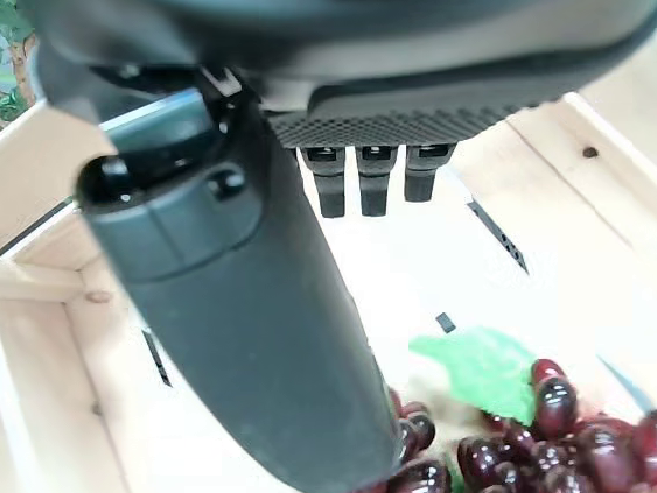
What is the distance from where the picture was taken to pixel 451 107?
6.3 cm

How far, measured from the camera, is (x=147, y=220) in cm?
4.8

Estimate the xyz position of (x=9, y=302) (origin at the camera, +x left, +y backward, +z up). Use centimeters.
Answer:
(24.2, -26.7, -4.2)

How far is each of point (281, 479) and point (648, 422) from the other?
161mm

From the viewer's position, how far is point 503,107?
6.3 centimetres

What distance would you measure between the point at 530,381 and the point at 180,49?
202mm

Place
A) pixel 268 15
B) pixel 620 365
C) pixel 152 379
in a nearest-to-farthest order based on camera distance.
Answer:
1. pixel 268 15
2. pixel 620 365
3. pixel 152 379

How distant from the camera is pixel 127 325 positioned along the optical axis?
0.939ft

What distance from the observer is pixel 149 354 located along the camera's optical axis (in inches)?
10.88

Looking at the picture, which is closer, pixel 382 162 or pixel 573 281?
pixel 382 162

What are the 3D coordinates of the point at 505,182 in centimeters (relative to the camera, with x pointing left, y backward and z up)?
(-12.3, -24.3, 4.5)

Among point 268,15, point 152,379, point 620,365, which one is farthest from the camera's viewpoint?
point 152,379

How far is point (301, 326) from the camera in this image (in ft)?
0.208

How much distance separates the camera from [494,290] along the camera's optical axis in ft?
0.750

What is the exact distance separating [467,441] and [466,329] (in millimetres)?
69

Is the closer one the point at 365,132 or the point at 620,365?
the point at 365,132

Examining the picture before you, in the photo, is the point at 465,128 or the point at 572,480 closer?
the point at 465,128

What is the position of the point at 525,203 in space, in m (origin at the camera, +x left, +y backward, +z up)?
(-0.133, -0.236, 0.029)

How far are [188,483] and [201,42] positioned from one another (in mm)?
288

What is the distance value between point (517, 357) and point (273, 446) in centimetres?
15.8

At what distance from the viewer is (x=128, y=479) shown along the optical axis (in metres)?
0.251

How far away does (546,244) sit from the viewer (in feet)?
0.739

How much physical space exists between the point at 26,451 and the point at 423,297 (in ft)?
0.894
